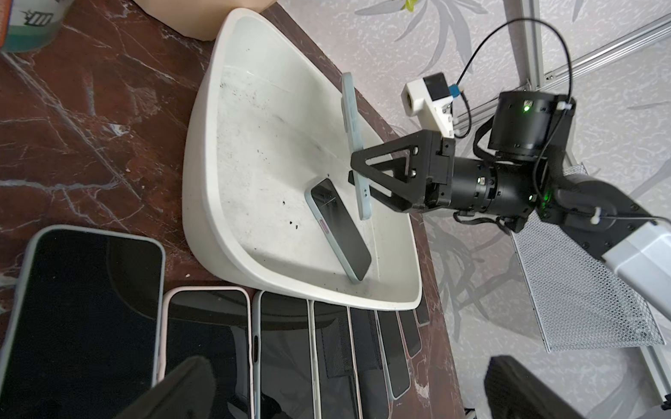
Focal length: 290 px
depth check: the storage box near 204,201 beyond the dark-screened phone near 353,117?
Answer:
No.
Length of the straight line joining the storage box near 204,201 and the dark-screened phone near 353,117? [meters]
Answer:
Roughly 0.175 m.
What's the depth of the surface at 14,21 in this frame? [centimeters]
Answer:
Roughly 18.1 cm.
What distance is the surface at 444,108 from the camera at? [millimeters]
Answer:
Roughly 316 mm.
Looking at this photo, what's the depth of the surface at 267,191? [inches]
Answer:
Roughly 13.5 in.
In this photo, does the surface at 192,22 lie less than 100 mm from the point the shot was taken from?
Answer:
No.
